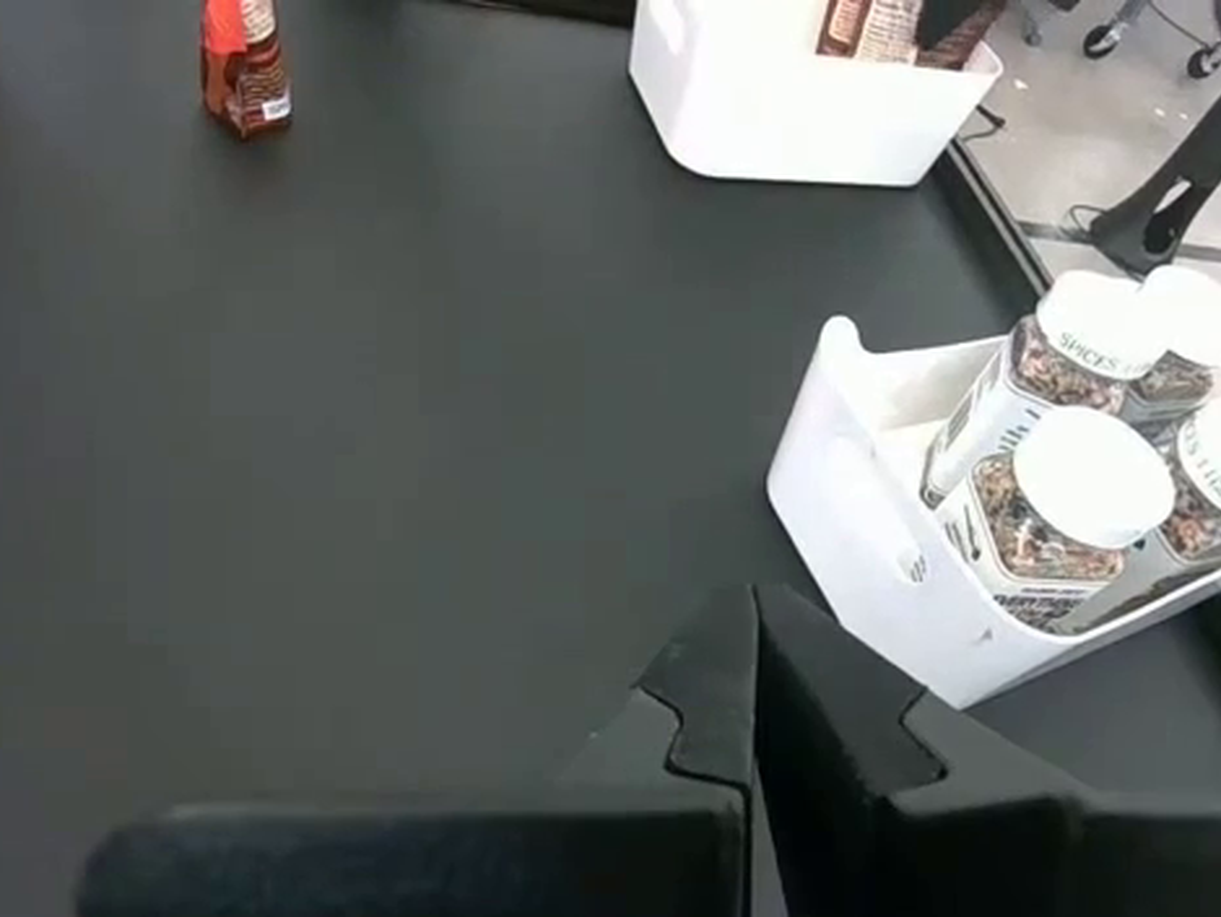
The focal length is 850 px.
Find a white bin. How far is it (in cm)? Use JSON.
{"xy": [775, 113], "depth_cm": 46.2}
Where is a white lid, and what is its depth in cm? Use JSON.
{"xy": [1092, 476], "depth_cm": 24.9}
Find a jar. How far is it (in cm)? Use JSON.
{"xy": [1045, 515], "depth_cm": 24.7}
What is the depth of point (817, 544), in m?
0.328
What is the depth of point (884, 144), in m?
0.506
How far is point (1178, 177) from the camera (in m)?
2.092
